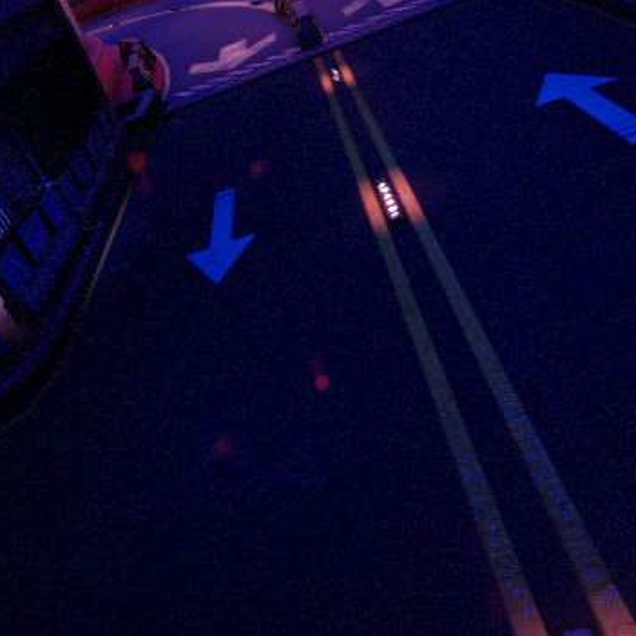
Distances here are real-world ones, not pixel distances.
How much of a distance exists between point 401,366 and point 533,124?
4856mm

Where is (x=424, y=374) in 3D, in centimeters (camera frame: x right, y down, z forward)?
(95, 50, 559)

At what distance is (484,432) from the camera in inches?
195

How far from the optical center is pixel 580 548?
13.5 feet

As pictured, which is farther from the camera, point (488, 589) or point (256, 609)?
point (256, 609)

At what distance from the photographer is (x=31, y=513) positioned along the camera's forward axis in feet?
18.3

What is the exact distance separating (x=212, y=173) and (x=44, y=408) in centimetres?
584

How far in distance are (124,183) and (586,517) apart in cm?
1048

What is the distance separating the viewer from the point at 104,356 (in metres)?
7.31

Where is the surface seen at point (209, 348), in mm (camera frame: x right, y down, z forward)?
(-1325, 355, 6799)

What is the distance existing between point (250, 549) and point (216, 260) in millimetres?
4645

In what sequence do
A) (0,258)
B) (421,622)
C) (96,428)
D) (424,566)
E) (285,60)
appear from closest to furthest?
(421,622), (424,566), (96,428), (0,258), (285,60)

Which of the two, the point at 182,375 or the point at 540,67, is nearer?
the point at 182,375

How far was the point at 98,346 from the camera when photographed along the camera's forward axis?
7.51 metres

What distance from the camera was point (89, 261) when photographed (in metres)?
9.32

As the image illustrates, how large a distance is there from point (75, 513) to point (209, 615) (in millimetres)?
1896

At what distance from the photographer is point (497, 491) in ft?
14.9

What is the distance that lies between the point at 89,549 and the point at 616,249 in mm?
5790

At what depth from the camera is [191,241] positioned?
9.02 m

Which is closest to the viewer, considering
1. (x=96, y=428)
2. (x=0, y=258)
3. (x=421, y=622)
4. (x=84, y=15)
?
(x=421, y=622)

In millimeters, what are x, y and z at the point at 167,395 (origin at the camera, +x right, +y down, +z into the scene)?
(-1711, 862, 6367)

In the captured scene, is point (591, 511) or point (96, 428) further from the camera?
point (96, 428)

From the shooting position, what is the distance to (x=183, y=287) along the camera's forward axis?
8034 millimetres
